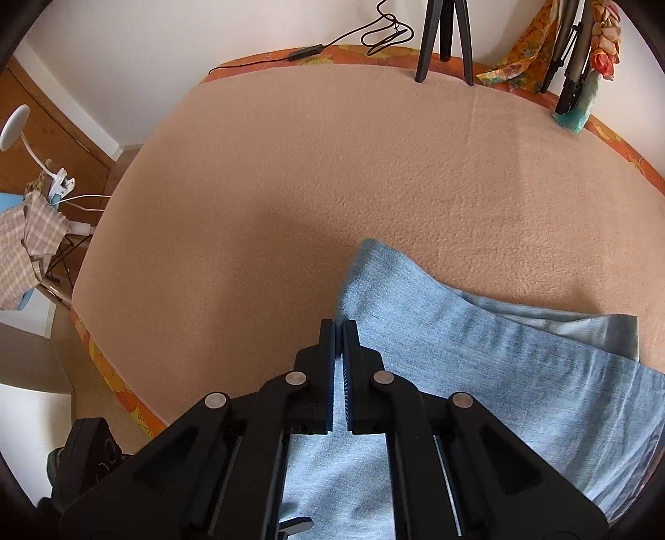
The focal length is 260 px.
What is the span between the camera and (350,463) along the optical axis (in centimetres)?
13.7

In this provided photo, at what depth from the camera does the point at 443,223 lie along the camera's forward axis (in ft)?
0.649

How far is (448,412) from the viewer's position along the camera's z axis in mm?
64

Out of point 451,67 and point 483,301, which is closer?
point 483,301

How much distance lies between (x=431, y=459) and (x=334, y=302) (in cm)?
15.2

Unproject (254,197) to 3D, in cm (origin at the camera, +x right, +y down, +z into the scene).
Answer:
(-7.9, -6.5, 24.1)

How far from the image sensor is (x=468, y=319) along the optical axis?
0.528 feet

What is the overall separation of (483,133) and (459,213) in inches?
4.70

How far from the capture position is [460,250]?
0.188 metres

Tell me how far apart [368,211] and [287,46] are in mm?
437

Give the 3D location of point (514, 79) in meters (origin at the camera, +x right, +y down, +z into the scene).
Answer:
(0.273, -0.278, 0.237)

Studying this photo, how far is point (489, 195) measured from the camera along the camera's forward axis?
0.198m

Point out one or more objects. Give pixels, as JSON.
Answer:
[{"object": "black cable", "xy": [374, 33]}]

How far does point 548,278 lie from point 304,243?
0.219 m

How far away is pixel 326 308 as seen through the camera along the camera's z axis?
19.3 centimetres

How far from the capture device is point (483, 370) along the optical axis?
0.481 feet

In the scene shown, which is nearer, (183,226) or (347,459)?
(347,459)

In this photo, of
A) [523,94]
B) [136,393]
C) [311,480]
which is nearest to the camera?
[311,480]
